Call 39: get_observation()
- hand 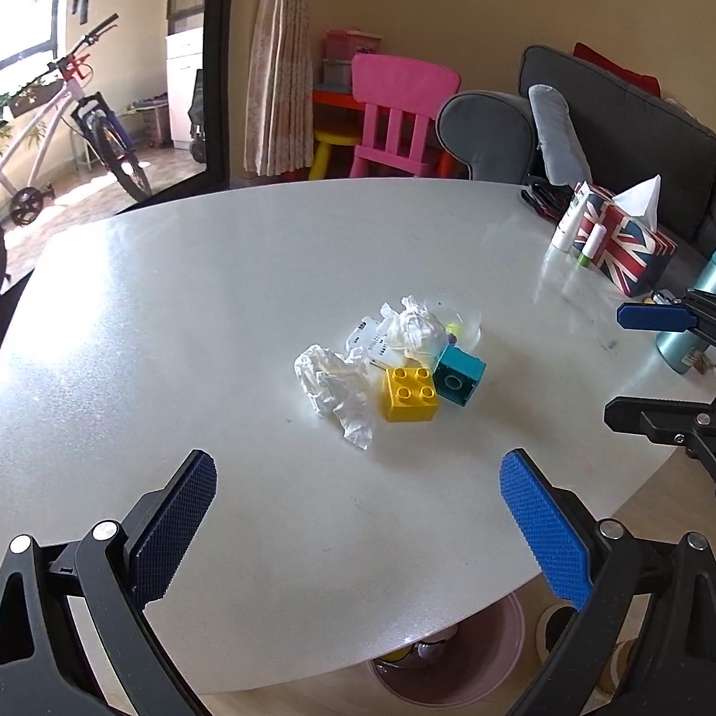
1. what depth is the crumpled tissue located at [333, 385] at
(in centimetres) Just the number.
20.9
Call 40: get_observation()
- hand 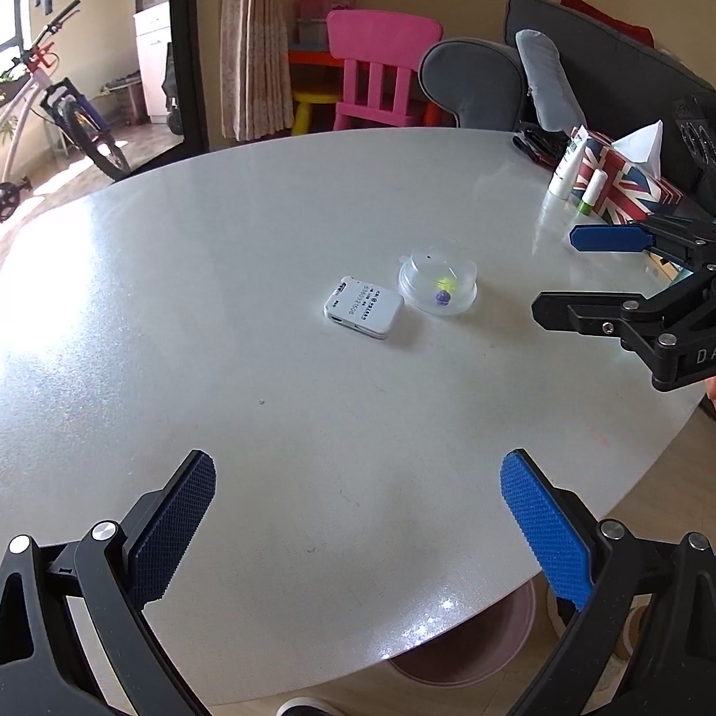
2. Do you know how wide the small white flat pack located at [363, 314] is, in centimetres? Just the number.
4.6
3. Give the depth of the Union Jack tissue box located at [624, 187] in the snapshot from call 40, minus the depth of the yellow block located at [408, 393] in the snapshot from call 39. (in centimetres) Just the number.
9.7
